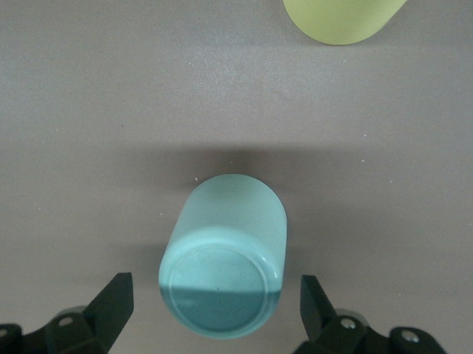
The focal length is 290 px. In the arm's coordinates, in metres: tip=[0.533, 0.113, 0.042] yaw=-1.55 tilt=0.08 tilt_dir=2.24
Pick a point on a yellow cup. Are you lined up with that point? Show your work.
Yellow cup: pixel (337, 22)
Going straight down, the gripper lands at: (219, 282)
Offset right in the picture ≈ 0.065 m
Offset up in the picture ≈ 0.144 m
Picture right, in the arm's axes = (cos(yaw), sin(yaw)) = (cos(-1.55), sin(-1.55)) = (0.021, -1.000)
Picture up, in the arm's axes = (-sin(yaw), cos(yaw)) = (1.000, 0.021)
Move = offset right × picture right + offset up × picture up = 0.065 × (0.021, -1.000) + 0.144 × (1.000, 0.021) = (0.145, -0.062) m
Goal = tip + move = (0.533, 0.113) + (0.145, -0.062) = (0.678, 0.051) m
Distance to move = √(0.145² + (-0.062)²) = 0.158 m
Lined up (within 0.02 m)? 0.158 ≥ 0.02, so no
